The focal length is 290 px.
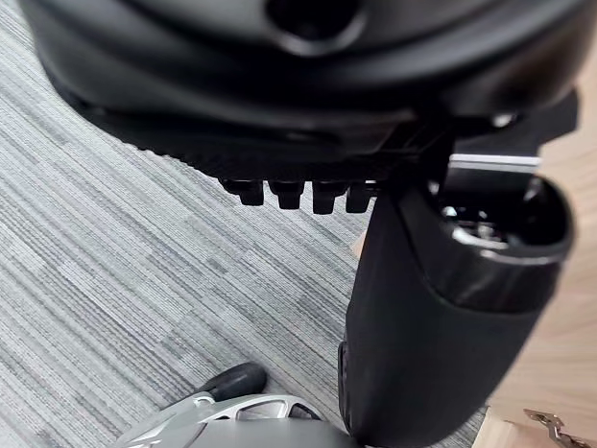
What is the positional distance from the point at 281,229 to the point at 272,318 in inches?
7.51

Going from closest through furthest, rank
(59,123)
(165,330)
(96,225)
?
(165,330)
(96,225)
(59,123)

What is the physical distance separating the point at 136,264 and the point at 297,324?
13.33 inches

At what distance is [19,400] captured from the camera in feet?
1.548

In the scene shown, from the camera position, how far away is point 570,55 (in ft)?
0.129

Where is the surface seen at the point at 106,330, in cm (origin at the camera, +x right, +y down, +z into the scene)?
(-34.9, 19.4, 52.8)

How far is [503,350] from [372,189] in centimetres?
4.8

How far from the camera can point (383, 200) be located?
2.58 inches

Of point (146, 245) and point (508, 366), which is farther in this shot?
point (146, 245)

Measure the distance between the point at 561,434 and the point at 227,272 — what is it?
604 millimetres

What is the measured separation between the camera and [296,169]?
0.068 m

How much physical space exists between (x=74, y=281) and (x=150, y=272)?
131 millimetres

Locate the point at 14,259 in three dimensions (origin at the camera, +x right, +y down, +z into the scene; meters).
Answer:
(-0.533, 0.067, 0.554)

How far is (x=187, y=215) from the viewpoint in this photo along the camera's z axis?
24.66 inches

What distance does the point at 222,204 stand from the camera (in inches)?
25.42

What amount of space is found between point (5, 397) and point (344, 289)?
24.48 inches

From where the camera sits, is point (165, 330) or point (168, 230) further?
point (168, 230)

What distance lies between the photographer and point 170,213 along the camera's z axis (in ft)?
2.044

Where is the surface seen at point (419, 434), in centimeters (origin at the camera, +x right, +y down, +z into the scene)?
(2.7, 4.6, 5.9)

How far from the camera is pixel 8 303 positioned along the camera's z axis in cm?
52.5

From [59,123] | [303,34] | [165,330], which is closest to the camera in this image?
[303,34]

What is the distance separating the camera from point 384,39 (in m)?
0.041

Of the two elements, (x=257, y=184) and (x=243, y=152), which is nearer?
(x=243, y=152)
